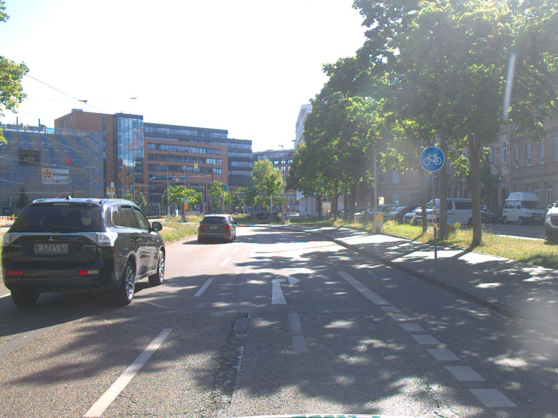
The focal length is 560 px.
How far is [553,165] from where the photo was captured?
45084 millimetres

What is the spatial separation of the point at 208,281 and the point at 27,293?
5.58 m

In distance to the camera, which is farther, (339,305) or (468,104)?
(468,104)

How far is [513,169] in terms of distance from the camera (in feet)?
171

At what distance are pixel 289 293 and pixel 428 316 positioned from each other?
3378 millimetres

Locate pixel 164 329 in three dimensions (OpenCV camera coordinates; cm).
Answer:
(-152, 153, 759)

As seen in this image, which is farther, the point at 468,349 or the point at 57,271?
the point at 57,271

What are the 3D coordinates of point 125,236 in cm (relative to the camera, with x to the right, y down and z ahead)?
(-243, 41, 905)

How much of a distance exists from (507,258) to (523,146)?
38933mm

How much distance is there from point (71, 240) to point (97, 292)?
2.52ft

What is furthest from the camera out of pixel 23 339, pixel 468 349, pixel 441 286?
pixel 441 286

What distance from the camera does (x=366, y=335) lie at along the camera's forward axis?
7183mm

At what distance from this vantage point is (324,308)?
30.0ft

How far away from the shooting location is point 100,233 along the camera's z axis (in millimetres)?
8015

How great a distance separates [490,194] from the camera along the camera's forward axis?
57.7 metres

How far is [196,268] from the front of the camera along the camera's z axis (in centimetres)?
1616

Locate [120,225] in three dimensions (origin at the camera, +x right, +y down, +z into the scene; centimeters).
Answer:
(-252, 25, 910)

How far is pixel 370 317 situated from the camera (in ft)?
27.2

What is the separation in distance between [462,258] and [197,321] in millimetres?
10247

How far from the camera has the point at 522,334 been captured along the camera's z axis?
23.4ft

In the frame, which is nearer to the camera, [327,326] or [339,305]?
[327,326]

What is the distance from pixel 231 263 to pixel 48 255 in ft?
32.7

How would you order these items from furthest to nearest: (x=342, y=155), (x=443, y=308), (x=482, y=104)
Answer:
(x=342, y=155), (x=482, y=104), (x=443, y=308)
